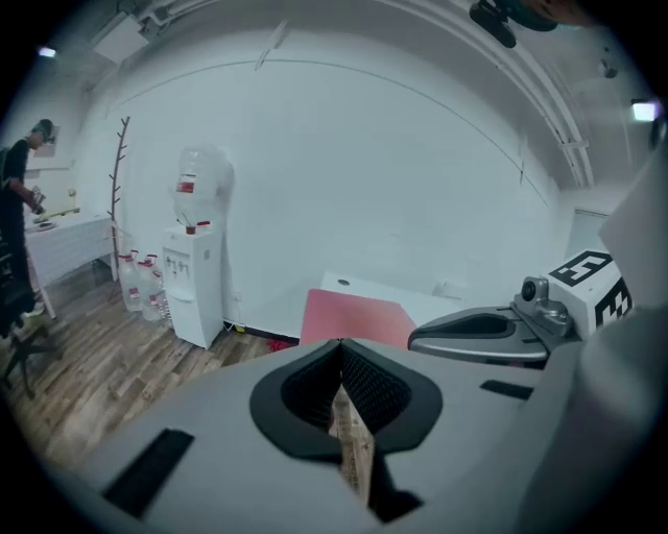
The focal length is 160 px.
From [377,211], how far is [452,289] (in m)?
0.895

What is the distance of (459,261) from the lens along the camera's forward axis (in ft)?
3.609

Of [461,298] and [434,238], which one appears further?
[461,298]

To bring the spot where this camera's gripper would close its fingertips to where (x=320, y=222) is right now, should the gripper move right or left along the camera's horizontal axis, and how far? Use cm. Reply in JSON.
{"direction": "left", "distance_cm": 10.0}

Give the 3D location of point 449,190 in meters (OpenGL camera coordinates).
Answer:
(0.814, 0.537, -0.924)

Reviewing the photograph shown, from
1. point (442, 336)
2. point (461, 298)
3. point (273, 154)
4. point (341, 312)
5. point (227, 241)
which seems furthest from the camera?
point (461, 298)

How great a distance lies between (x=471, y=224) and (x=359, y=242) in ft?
3.088

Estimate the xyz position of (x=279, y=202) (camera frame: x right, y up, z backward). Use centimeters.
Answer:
(-34.9, 38.4, -90.4)

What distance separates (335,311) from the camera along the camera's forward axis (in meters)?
0.540

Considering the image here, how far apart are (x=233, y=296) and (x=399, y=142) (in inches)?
62.76

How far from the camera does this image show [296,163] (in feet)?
2.754

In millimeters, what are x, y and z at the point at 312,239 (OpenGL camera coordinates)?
(-147, 163, -986)

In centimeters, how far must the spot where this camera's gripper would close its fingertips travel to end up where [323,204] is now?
92.3

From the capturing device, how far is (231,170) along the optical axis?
2.660ft

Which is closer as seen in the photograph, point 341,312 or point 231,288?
point 341,312

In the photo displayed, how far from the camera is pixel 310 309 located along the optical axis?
517 mm

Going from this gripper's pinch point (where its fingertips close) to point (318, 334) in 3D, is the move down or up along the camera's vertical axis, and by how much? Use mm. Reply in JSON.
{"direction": "down", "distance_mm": 138}

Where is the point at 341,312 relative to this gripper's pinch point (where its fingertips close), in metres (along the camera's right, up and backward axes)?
(0.014, -0.116, -0.436)

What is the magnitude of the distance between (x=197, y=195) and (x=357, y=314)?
101.0 cm

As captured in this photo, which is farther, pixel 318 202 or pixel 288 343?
pixel 288 343

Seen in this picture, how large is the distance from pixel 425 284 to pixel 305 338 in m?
1.091

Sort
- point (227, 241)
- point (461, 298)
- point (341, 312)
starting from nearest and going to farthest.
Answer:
point (341, 312)
point (227, 241)
point (461, 298)

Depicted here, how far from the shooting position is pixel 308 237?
980 mm

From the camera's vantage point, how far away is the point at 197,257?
0.707 m

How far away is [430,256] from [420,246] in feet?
0.411

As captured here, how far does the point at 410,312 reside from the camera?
67.8 cm

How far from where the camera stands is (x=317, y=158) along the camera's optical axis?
0.838 m
